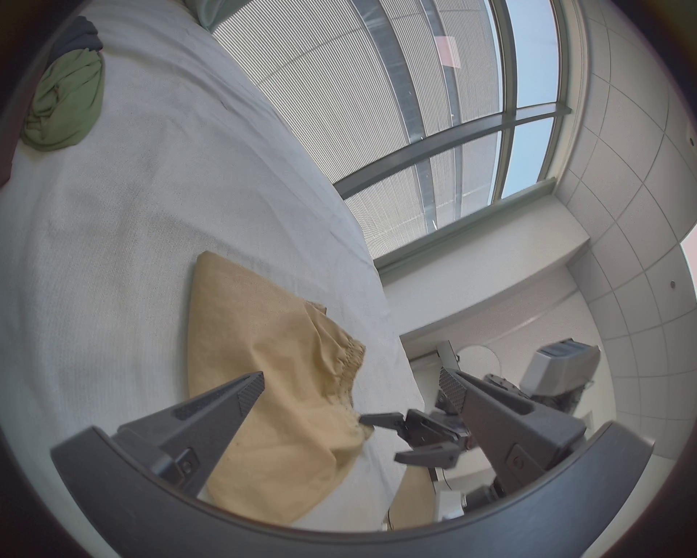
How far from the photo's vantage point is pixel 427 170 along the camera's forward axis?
1340 mm

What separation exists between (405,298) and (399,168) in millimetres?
1297

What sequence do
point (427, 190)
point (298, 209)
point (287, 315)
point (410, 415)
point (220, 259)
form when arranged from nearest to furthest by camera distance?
point (220, 259) < point (287, 315) < point (410, 415) < point (298, 209) < point (427, 190)

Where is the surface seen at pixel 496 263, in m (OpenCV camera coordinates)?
(1.572, -0.171, 1.672)

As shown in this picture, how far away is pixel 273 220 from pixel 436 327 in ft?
7.242

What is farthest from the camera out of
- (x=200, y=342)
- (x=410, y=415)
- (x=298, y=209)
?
(x=298, y=209)

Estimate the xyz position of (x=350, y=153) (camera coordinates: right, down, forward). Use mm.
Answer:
(15, -882, 1175)

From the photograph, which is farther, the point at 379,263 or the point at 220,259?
the point at 379,263

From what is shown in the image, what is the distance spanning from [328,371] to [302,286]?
6.02 inches

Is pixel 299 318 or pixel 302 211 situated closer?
pixel 299 318

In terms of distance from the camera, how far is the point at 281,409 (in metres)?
0.126

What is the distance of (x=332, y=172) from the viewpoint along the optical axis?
1281 mm

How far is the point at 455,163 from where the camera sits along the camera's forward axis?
1323mm

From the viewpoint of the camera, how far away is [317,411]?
0.179 metres

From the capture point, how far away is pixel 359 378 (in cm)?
36.6

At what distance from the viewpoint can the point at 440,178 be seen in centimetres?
143.4

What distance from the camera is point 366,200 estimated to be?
4.839 ft

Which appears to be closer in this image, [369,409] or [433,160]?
[369,409]

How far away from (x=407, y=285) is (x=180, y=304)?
80.85 inches

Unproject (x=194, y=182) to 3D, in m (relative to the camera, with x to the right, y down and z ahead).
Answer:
(-0.188, -0.118, 0.174)

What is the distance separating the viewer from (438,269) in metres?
1.924

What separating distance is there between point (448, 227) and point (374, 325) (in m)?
1.713

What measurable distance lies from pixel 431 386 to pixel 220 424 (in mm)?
2818
